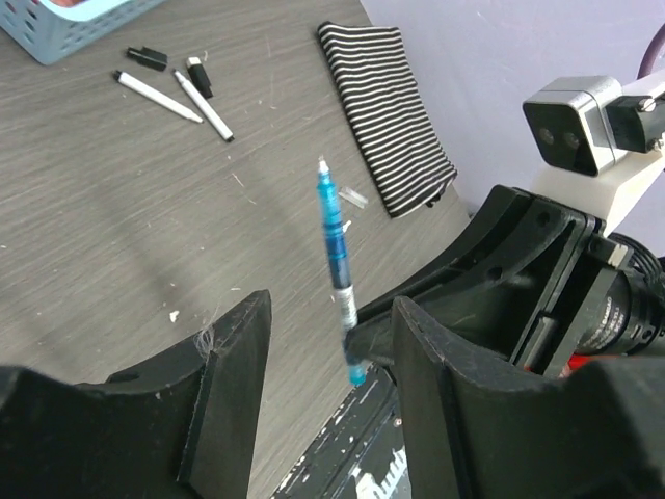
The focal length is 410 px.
> Find the depth of pixel 601,261. Use inches.
7.1 inches.
> Find the depth of pixel 98,311. Use inches.
12.4 inches.
> Find the depth of pixel 108,187. Use inches.
13.3 inches.
> Find the depth of pixel 196,19. Use inches.
16.8 inches.
